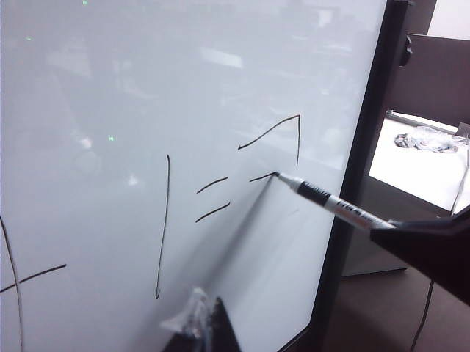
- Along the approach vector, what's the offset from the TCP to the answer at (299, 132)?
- 9.8 inches
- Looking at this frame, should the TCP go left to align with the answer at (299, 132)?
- no
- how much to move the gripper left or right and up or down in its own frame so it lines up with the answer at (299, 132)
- 2.5 inches to the right, 1.7 inches down
